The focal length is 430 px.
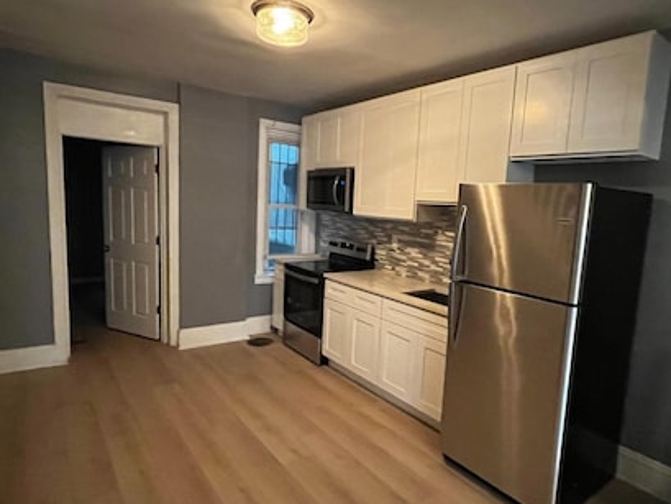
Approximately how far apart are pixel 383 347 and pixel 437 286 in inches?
27.6

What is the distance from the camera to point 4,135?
347 centimetres

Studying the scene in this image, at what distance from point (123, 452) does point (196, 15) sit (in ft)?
8.32

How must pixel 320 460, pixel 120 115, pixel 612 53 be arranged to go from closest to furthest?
pixel 612 53
pixel 320 460
pixel 120 115

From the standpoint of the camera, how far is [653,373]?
224cm

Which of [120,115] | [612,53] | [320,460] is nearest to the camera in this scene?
[612,53]

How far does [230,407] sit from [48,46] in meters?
2.91

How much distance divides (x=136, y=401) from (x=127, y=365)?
732 millimetres

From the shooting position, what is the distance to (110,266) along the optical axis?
188 inches

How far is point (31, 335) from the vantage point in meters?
3.71

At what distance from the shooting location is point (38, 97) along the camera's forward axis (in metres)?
3.56

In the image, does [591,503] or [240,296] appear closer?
[591,503]

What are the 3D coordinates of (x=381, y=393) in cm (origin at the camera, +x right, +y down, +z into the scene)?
(37, 110, 331)

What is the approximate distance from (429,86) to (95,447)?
320 centimetres

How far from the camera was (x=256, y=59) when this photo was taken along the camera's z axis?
318 cm

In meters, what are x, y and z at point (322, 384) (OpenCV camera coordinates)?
(-0.09, 1.10, 3.53)

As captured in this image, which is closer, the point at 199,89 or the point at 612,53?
the point at 612,53

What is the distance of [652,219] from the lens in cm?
222

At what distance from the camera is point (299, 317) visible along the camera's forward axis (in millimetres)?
4199

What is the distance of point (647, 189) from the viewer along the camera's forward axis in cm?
225

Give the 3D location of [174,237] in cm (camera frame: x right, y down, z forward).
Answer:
(-149, -14, 417)

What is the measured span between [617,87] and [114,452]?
3424 mm

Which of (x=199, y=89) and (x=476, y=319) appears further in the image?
(x=199, y=89)
